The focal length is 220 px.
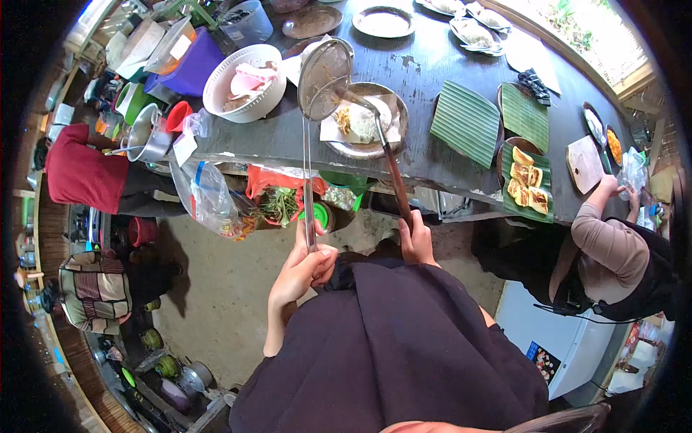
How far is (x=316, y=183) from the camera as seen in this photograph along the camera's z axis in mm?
919

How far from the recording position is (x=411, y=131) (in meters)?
0.448

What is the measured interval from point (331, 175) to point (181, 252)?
1.608 m

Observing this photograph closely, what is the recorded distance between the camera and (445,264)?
1402mm

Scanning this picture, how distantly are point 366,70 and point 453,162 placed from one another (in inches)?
12.32

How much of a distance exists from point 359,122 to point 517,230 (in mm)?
1130

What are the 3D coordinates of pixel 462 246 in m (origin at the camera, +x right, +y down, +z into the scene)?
(0.747, 0.141, 1.317)

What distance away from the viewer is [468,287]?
132.3 cm

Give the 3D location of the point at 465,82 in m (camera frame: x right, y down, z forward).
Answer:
(0.301, -0.368, 0.425)

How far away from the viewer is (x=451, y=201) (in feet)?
2.877

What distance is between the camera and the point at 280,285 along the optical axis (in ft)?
0.908

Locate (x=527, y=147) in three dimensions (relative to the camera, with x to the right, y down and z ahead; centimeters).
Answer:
(44.6, -19.4, 39.1)

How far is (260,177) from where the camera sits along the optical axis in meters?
0.904

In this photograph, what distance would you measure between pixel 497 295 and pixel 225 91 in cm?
184.5

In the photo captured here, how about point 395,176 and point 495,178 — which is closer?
point 395,176

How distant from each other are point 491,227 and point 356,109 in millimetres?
1123

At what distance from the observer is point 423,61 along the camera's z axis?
1.459ft

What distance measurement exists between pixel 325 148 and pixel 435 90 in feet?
1.019

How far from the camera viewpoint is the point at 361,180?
2.629 ft
